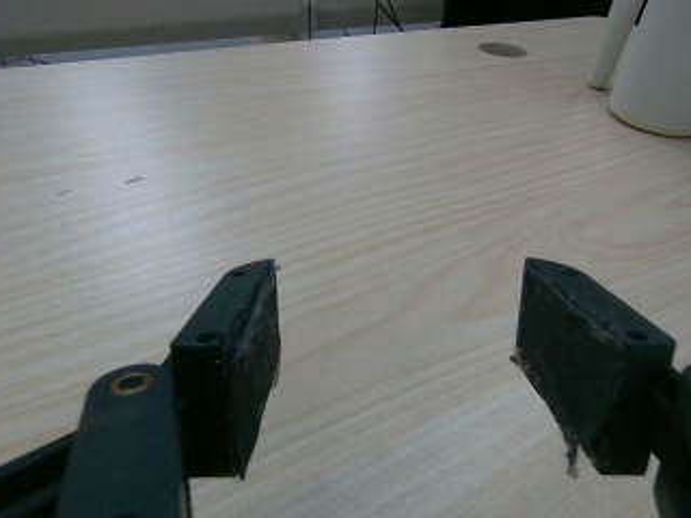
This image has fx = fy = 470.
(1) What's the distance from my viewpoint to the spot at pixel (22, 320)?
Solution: About 0.174 metres
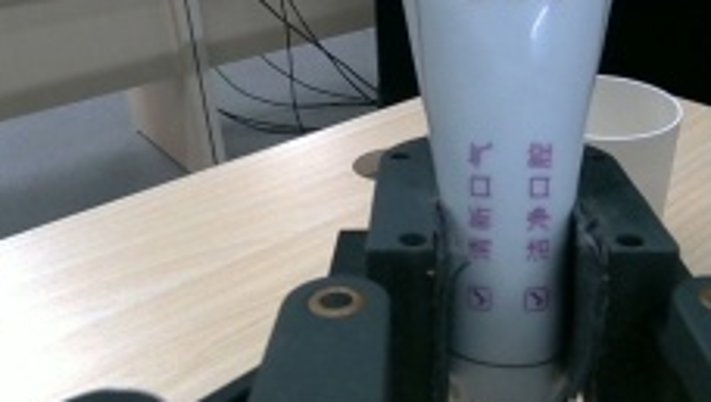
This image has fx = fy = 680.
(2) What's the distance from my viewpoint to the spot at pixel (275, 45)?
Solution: About 1.672 metres
